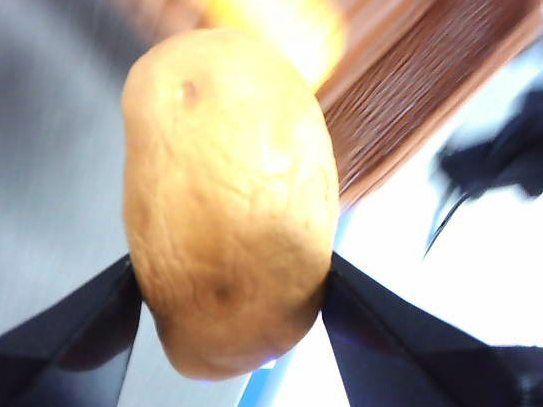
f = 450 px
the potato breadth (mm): 54
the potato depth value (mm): 100
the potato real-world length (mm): 91
